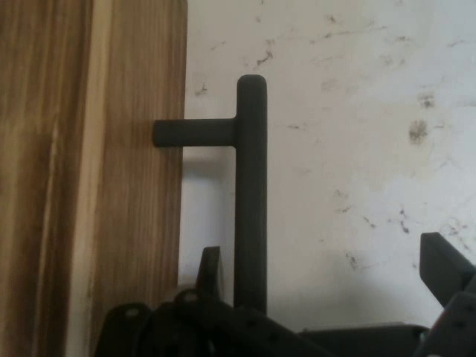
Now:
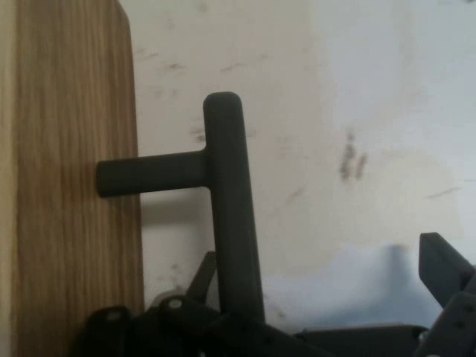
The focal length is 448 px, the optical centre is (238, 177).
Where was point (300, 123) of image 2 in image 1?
out of view
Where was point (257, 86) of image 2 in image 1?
out of view
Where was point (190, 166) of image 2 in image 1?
moved
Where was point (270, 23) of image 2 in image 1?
out of view
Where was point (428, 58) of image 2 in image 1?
out of view
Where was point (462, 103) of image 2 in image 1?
out of view
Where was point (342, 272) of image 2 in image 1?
out of view
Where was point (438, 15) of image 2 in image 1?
out of view
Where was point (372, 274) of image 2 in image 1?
out of view
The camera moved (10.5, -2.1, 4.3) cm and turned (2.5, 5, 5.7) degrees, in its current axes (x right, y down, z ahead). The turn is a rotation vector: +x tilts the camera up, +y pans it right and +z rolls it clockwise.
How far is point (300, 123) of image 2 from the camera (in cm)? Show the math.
In image 1: out of view, so can't triangulate
Depth ~ 23.3 cm
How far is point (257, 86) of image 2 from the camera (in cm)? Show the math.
In image 1: out of view, so can't triangulate
Depth ~ 24.0 cm
